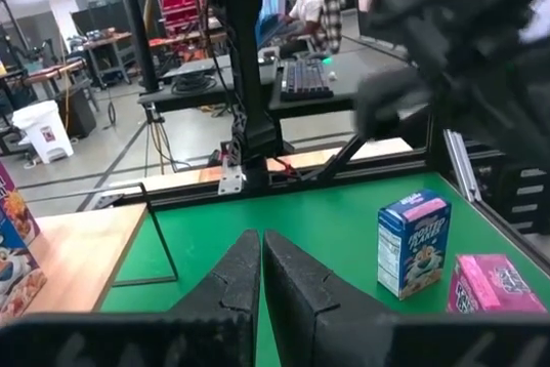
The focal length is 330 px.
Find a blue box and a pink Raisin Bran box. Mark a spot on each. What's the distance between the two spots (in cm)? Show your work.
Blue box: pixel (415, 218), depth ~ 37.0 cm
Pink Raisin Bran box: pixel (490, 289), depth ~ 27.1 cm
Offset in the image plane ~ 4.9 cm
Depth offset = 37.0 - 27.1 = 9.9 cm
Total distance = sqrt(offset in the image plane**2 + depth offset**2) = sqrt(4.9**2 + 9.9**2) = 11.0 cm
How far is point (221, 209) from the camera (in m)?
0.684
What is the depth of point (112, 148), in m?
3.647
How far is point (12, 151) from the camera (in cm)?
389.4
